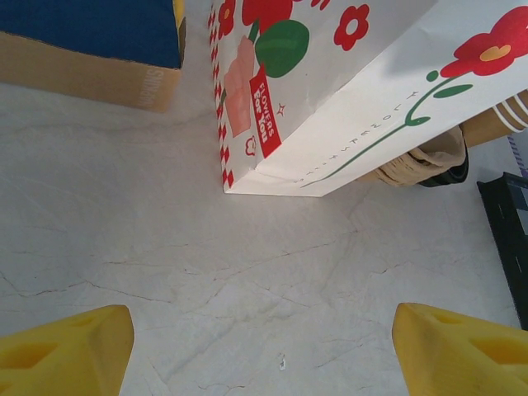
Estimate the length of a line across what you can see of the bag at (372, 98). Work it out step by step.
Physical size ~ 22.9 cm
Edge pixels: (214, 98), (509, 98)
Size in the image = 509 - 214 = 295 px
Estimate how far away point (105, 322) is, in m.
0.078
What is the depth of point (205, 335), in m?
0.240
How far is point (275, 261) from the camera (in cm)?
29.2
